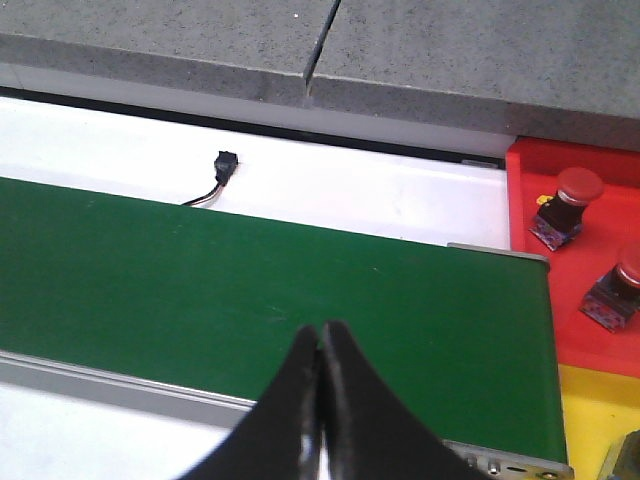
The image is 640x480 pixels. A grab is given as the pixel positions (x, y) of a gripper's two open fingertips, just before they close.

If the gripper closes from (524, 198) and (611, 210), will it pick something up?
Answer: Yes

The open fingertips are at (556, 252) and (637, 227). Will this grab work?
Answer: No

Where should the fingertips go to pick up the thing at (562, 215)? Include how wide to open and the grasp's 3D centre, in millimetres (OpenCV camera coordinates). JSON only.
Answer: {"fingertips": [[535, 191], [601, 221]], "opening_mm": 59, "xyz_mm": [224, -20, 444]}

